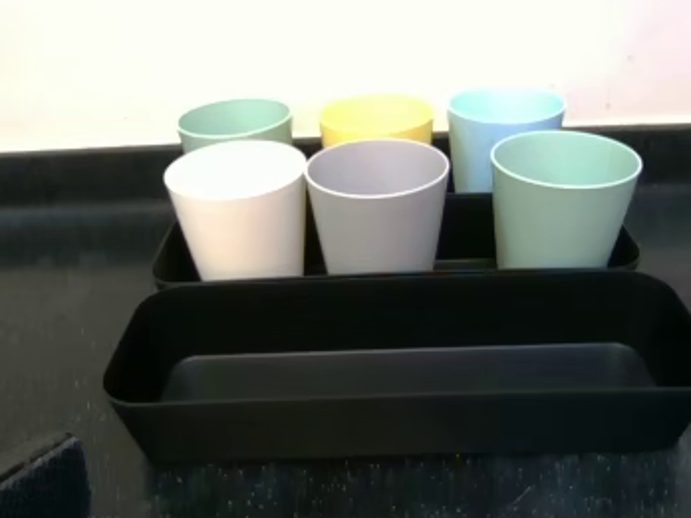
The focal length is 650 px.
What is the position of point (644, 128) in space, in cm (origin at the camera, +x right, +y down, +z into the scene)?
(23.5, -10.3, 50.4)

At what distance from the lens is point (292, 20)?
484mm

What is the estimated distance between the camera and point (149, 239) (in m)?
0.496

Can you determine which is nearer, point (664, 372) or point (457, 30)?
point (664, 372)

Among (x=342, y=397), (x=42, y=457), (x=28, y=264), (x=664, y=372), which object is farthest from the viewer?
(x=28, y=264)

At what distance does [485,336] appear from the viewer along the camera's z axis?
35.0 cm

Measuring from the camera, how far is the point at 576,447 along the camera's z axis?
11.10 inches

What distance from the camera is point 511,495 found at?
0.268 metres

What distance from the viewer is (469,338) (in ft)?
1.150

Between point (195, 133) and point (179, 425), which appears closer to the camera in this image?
point (179, 425)

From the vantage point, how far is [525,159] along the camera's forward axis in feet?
1.292

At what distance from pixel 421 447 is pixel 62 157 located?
40.1cm

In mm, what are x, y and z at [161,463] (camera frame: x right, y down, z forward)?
(-85, 95, 296)

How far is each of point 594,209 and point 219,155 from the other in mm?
220

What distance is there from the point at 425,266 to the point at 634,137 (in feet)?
0.814

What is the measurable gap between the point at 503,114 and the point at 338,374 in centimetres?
24.4

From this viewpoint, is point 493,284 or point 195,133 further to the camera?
point 195,133

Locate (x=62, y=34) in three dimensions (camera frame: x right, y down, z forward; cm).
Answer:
(-21.4, -17.0, 49.8)

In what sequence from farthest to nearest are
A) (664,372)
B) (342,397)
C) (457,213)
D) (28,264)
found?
1. (28,264)
2. (457,213)
3. (664,372)
4. (342,397)

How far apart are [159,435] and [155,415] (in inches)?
0.52

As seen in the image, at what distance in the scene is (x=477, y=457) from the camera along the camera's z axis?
288 millimetres

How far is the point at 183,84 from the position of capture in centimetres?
51.1

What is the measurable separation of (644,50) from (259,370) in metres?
0.371
